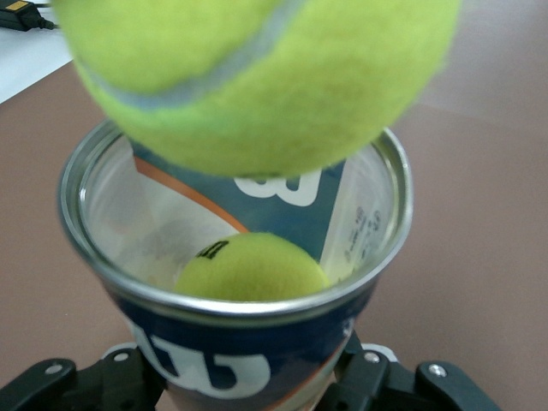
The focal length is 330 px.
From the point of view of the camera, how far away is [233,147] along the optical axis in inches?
2.74

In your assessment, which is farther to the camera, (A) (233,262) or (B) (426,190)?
(B) (426,190)

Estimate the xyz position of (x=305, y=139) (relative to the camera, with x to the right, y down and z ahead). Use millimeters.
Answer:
(6, -15, 69)

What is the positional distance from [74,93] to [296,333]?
0.484 m

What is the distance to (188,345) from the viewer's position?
0.248ft

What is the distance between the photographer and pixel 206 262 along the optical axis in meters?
0.147

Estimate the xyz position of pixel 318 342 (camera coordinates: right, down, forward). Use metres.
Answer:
(0.010, 0.032, 0.080)

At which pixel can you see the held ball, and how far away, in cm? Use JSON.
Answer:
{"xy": [258, 77], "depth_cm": 5.9}

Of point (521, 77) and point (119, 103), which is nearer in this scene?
point (119, 103)

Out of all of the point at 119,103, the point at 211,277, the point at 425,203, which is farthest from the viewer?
the point at 425,203

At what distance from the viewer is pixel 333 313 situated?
7.4 centimetres

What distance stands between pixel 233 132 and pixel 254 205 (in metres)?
0.082

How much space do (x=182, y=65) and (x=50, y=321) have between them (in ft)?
0.890

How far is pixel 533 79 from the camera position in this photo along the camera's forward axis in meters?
0.473

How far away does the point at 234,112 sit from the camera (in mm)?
64

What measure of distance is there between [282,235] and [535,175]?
34.7 cm

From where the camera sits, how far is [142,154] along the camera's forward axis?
0.118 metres

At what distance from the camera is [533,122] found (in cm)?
41.2
